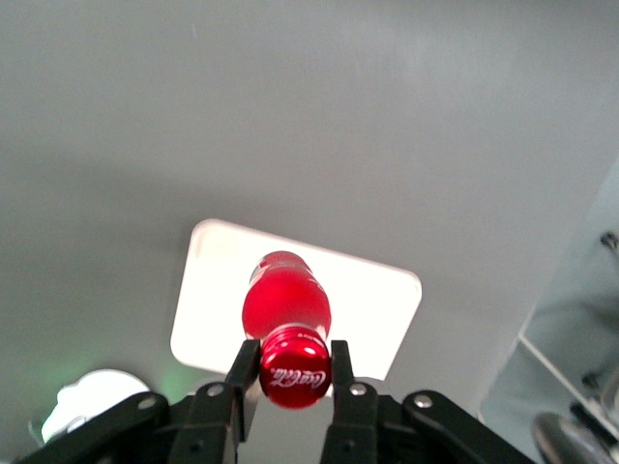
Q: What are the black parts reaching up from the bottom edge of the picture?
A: They are the fingers of the robot's gripper.
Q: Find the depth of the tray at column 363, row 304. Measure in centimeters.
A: 62.5
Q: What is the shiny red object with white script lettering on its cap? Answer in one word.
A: Bottle
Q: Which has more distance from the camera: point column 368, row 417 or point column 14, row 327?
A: point column 14, row 327
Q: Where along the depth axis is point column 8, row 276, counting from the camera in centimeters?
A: 57.6
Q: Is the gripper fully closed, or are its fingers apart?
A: Fingers apart, partly open
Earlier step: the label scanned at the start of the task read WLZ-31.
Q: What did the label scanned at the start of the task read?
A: The label read WLZ-31.
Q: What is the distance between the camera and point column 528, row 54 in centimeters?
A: 50.5
